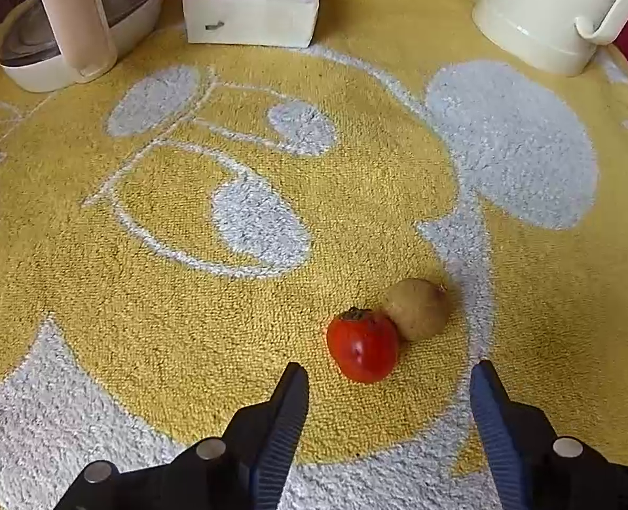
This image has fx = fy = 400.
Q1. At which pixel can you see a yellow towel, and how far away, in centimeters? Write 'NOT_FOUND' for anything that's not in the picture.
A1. x=65, y=255, 17.6 centimeters

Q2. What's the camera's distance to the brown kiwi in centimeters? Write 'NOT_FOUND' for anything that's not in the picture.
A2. 15.5

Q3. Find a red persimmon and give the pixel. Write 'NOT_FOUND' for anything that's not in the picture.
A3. x=363, y=345

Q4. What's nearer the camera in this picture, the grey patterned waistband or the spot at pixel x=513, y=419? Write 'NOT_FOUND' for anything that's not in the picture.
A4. NOT_FOUND

